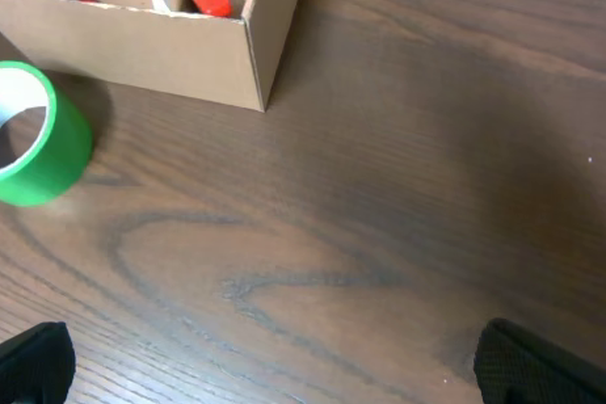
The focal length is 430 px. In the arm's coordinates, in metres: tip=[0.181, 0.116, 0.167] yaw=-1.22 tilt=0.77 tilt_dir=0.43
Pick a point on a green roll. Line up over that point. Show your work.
Green roll: at (5, 88)
Spot straight below the gripper: (294, 348)
Offset right in the picture ≈ -0.204 m
Offset up in the picture ≈ 0.173 m
Picture right, in the arm's axes = (cos(yaw), sin(yaw)) = (cos(-1.22), sin(-1.22)) = (0.344, -0.939)
Picture up, in the arm's axes = (-sin(yaw), cos(yaw)) = (0.939, 0.344)
Move = offset right × picture right + offset up × picture up = -0.204 × (0.344, -0.939) + 0.173 × (0.939, 0.344) = (0.092, 0.251) m
Goal = tip + move = (0.181, 0.116) + (0.092, 0.251) = (0.273, 0.367) m
Length of the move = √(0.092² + 0.251²) = 0.267 m
Lined up before moving (within 0.02 m)? 0.267 ≥ 0.02, so no
